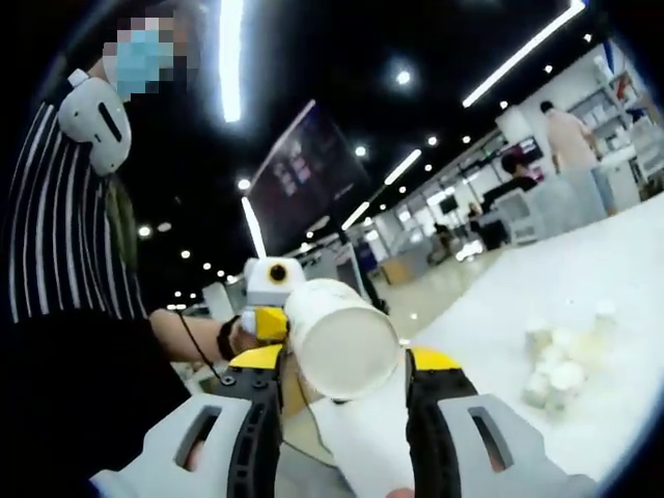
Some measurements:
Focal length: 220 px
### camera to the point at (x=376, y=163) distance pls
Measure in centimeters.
425.5 centimeters

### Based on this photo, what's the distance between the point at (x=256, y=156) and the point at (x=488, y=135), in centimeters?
520.3 centimeters

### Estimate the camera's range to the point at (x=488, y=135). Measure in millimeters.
4008 millimeters

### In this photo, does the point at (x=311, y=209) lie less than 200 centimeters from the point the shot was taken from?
yes

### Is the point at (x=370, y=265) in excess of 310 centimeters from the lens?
yes

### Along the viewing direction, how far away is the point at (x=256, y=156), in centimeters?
263.0 centimeters

